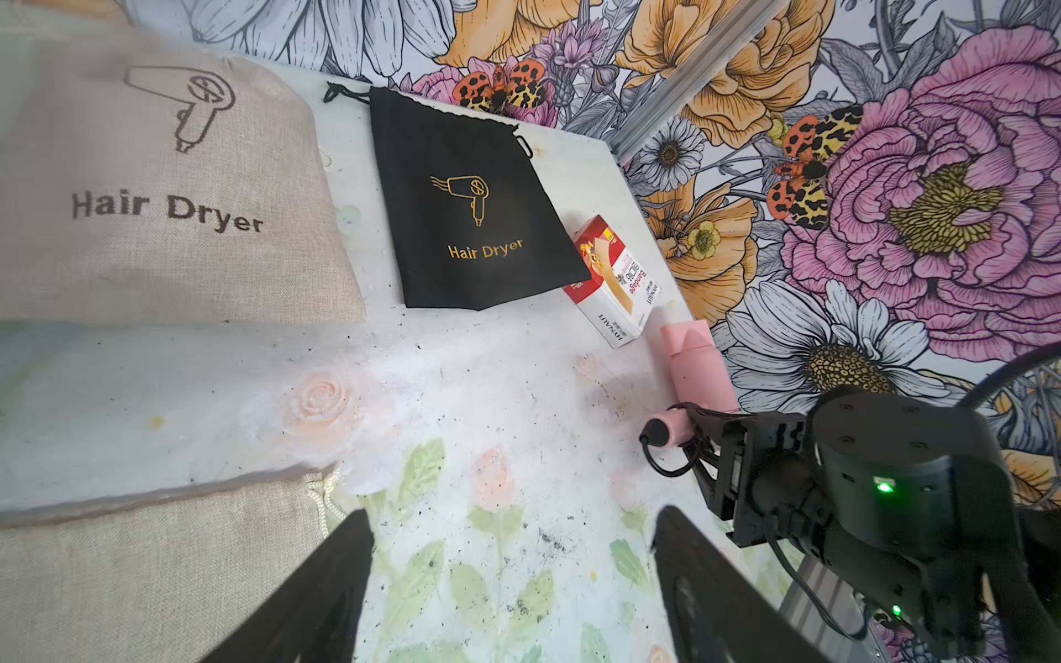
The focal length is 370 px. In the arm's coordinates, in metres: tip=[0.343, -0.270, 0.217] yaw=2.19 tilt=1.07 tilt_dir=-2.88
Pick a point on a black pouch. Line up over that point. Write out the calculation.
Black pouch: at (484, 250)
Going straight down, the gripper lands at: (353, 534)
Gap right in the picture ≈ 0.086 m
Gap up in the picture ≈ 0.262 m
Picture right, in the arm's axes = (cos(yaw), sin(yaw)) = (cos(2.19), sin(2.19)) = (-0.580, 0.814)
Picture up, in the arm's axes = (-sin(yaw), cos(yaw)) = (-0.814, -0.580)
Move = gap right · picture right + gap up · picture up = 0.086 · (-0.580, 0.814) + 0.262 · (-0.814, -0.580) = (-0.263, -0.082) m
Target = tip + move = (0.343, -0.270) + (-0.263, -0.082) = (0.080, -0.352) m
Distance to move = √((-0.263)² + (-0.082)²) = 0.275 m
Lined up before moving (within 0.02 m)? 0.275 ≥ 0.02, so no
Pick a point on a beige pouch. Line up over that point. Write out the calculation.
Beige pouch: at (167, 208)
Going straight down, the gripper lands at: (353, 534)
Gap right in the picture ≈ -0.139 m
Gap up in the picture ≈ 0.147 m
Picture right, in the arm's axes = (cos(yaw), sin(yaw)) = (cos(2.19), sin(2.19)) = (-0.580, 0.814)
Picture up, in the arm's axes = (-sin(yaw), cos(yaw)) = (-0.814, -0.580)
Move = gap right · picture right + gap up · picture up = -0.139 · (-0.580, 0.814) + 0.147 · (-0.814, -0.580) = (-0.039, -0.198) m
Target = tip + move = (0.343, -0.270) + (-0.039, -0.198) = (0.304, -0.468) m
Distance to move = √((-0.039)² + (-0.198)²) = 0.202 m
Lined up before moving (within 0.02 m)? 0.202 ≥ 0.02, so no
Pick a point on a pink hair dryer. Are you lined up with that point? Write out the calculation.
Pink hair dryer: at (698, 374)
Going straight down, the gripper lands at: (353, 534)
Gap right in the picture ≈ 0.376 m
Gap up in the picture ≈ 0.167 m
Picture right, in the arm's axes = (cos(yaw), sin(yaw)) = (cos(2.19), sin(2.19)) = (-0.580, 0.814)
Picture up, in the arm's axes = (-sin(yaw), cos(yaw)) = (-0.814, -0.580)
Move = gap right · picture right + gap up · picture up = 0.376 · (-0.580, 0.814) + 0.167 · (-0.814, -0.580) = (-0.354, 0.209) m
Target = tip + move = (0.343, -0.270) + (-0.354, 0.209) = (-0.011, -0.061) m
Distance to move = √((-0.354)² + 0.209²) = 0.411 m
Lined up (within 0.02 m)? 0.411 ≥ 0.02, so no
